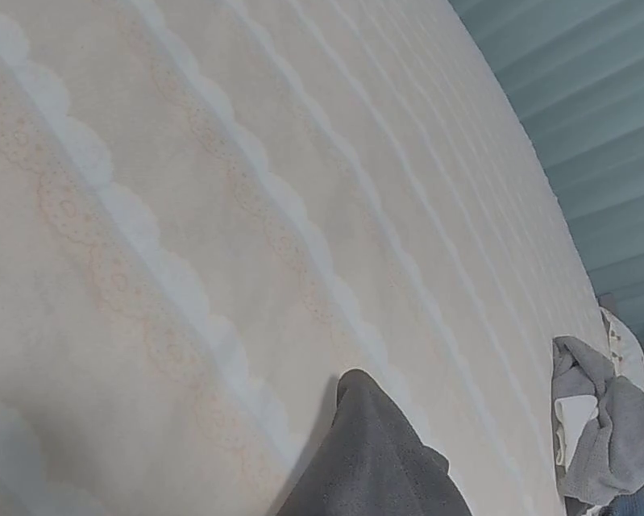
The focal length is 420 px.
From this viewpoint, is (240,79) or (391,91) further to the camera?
(391,91)

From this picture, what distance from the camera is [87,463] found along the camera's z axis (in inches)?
3.67

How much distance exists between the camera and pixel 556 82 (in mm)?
1291

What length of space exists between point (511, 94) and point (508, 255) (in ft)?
3.683

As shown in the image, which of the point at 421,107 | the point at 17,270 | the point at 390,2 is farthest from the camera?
the point at 390,2

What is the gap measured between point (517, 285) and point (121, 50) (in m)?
0.454

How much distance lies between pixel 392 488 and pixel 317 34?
303 mm

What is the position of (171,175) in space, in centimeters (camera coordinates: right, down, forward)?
(-5.7, -3.3, 15.6)

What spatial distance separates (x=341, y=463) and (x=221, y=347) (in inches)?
2.50

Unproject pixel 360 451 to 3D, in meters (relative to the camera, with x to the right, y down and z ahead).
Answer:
(0.017, 0.073, 0.152)

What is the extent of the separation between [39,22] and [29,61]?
2.4cm

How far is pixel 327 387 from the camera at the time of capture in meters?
0.179

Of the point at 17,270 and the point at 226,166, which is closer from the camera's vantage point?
the point at 17,270

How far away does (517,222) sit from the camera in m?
0.585

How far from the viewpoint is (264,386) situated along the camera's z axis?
0.153m

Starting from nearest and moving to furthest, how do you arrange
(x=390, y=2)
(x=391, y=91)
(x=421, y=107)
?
(x=391, y=91)
(x=421, y=107)
(x=390, y=2)

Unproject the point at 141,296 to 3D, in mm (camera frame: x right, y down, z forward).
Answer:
(-58, 11, 128)

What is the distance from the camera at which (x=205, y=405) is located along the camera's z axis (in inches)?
5.15

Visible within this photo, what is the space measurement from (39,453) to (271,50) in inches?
9.64

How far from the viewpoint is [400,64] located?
16.92 inches

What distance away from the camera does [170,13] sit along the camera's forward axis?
7.61 inches

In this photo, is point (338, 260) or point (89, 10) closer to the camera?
point (89, 10)

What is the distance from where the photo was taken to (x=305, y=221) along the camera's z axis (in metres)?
0.207
